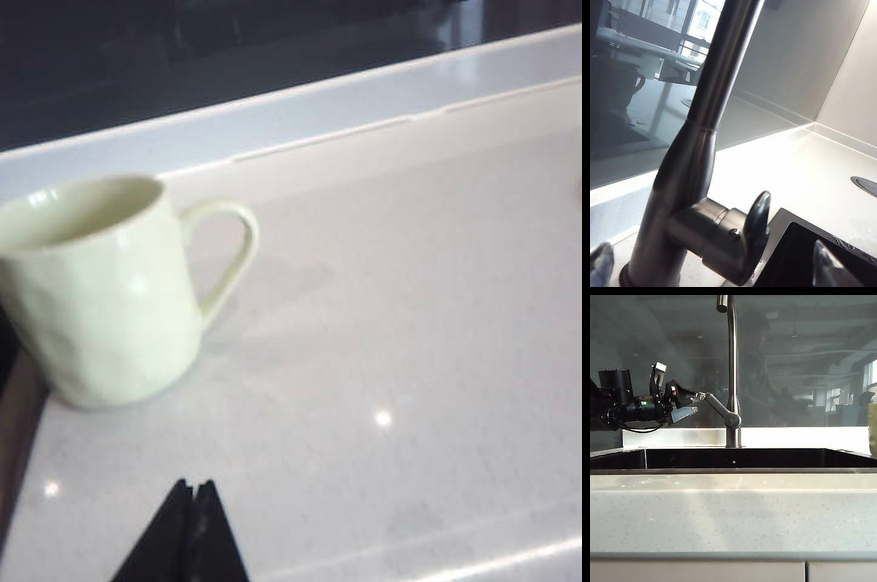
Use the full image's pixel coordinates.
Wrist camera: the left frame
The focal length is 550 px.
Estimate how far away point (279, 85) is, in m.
0.574
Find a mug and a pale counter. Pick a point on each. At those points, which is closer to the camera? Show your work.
Mug: at (103, 285), depth ≈ 22.7 cm
Pale counter: at (437, 305), depth ≈ 29.3 cm
Depths: 22.7 < 29.3
Closer to the camera: mug
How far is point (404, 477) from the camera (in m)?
0.203
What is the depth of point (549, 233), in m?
0.338
